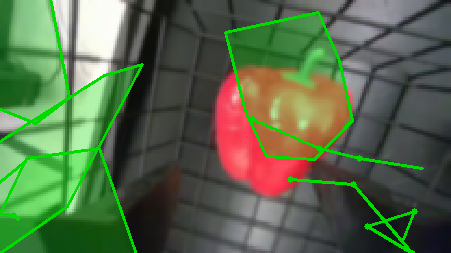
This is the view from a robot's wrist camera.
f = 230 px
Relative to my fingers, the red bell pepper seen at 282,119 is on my right.
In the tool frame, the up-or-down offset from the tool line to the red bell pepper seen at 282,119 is 25 millimeters up.
